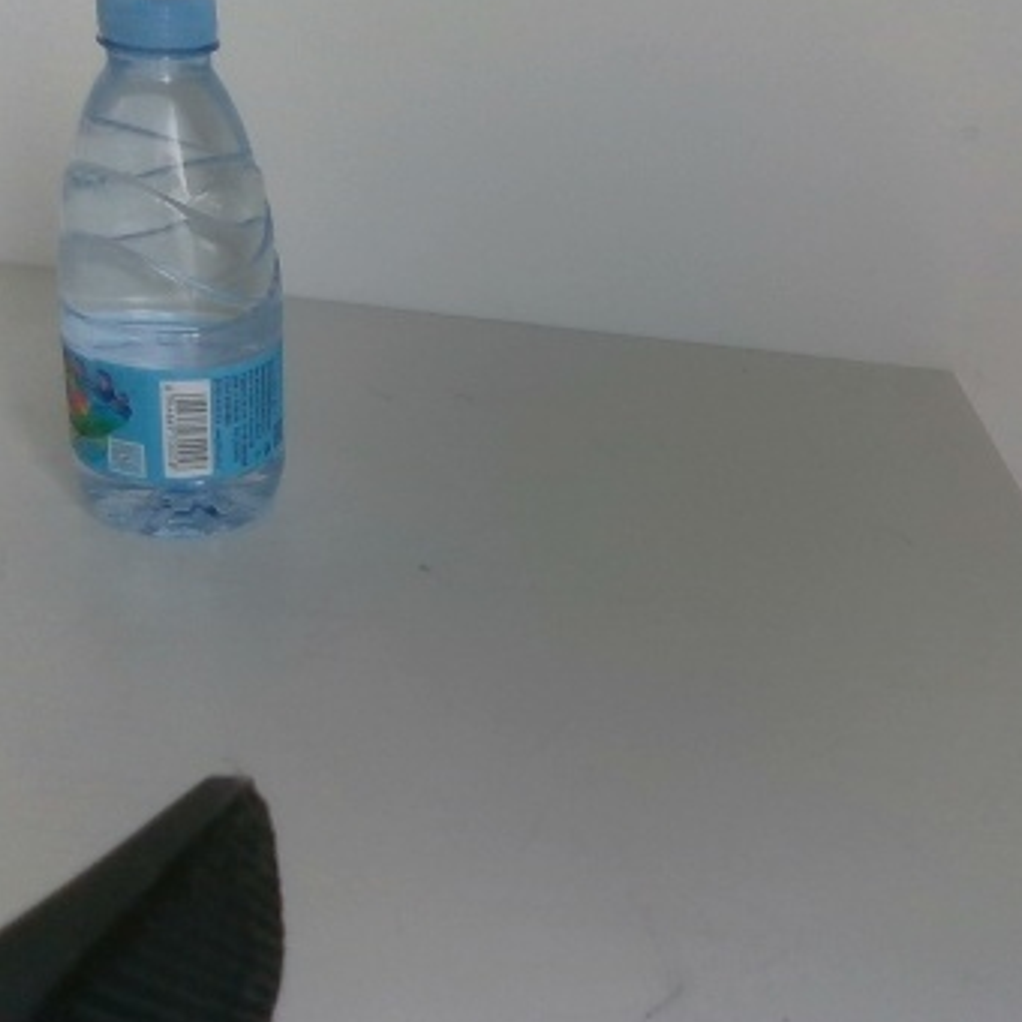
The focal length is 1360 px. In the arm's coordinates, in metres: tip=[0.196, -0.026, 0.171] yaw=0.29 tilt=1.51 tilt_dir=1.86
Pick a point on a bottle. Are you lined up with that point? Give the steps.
Bottle: at (172, 269)
Where the gripper would land if lowered straight down: below the picture
Offset right in the picture ~ -0.139 m
Offset up in the picture ~ 0.300 m
Picture right, in the arm's axes = (cos(yaw), sin(yaw)) = (cos(0.29), sin(0.29)) = (0.958, 0.286)
Picture up, in the arm's axes = (-sin(yaw), cos(yaw)) = (-0.286, 0.958)
Move = offset right * picture right + offset up * picture up = -0.139 * (0.958, 0.286) + 0.300 * (-0.286, 0.958) = (-0.219, 0.248) m
Goal = tip + move = (0.196, -0.026) + (-0.219, 0.248) = (-0.023, 0.222) m
Distance to move = sqrt((-0.219)**2 + 0.248**2) = 0.331 m
Lined up (within 0.02 m)? 0.331 >= 0.02, so no
